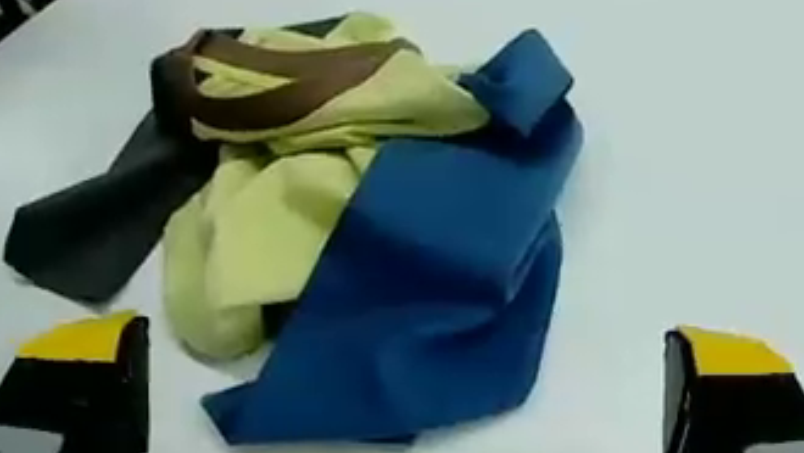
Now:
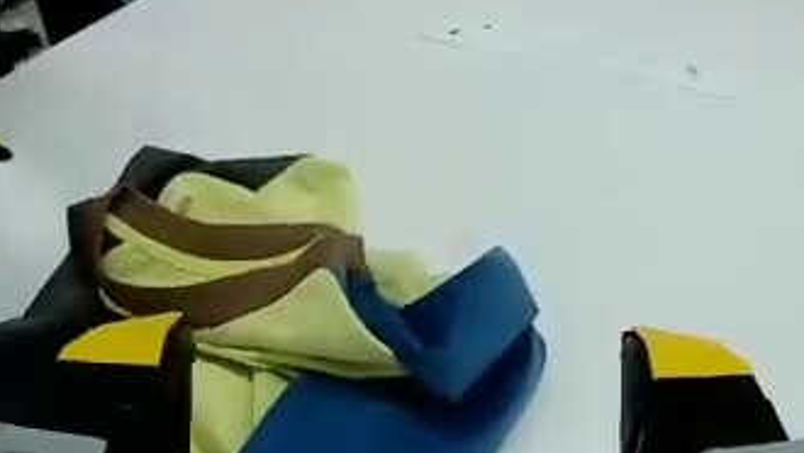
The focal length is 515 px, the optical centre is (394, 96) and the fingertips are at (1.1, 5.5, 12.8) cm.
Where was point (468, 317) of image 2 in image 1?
[525, 68]
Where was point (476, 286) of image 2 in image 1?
[524, 52]
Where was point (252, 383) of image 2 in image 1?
[347, 157]
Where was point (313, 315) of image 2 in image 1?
[401, 80]
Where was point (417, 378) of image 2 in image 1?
[495, 118]
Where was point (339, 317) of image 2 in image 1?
[426, 75]
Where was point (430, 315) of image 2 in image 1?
[496, 68]
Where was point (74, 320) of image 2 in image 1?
[161, 162]
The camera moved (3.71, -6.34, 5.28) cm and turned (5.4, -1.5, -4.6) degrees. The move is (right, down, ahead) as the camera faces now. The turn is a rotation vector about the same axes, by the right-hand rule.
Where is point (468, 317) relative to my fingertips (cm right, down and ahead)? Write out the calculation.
Match in image 1: (525, 68)
Lens distortion: too large to triangulate
Estimated depth ≈ 16.6 cm
Right of the camera ≈ 2.6 cm
Down from the camera ≈ 7.7 cm
Offset = (right, down, depth) - fingertips = (2.6, 7.7, 16.6) - (1.1, 5.5, 12.8) = (1.5, 2.2, 3.8) cm
If I closed now, would that point be between the fingertips? no
